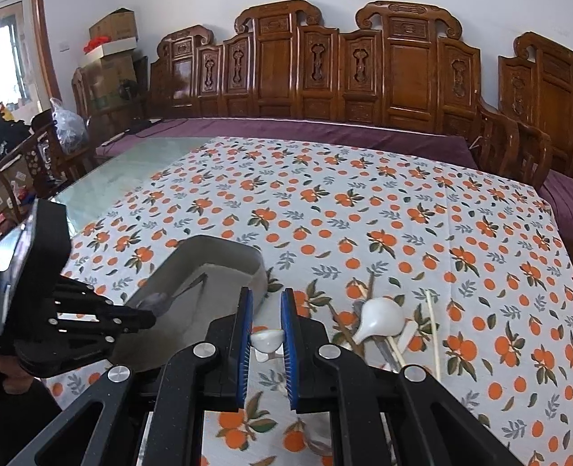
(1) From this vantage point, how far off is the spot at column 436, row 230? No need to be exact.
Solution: 42 cm
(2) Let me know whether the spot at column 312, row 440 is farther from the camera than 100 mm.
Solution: Yes
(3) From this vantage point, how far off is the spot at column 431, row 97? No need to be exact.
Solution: 105 cm
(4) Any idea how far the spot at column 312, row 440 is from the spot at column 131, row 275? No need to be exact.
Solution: 35 cm
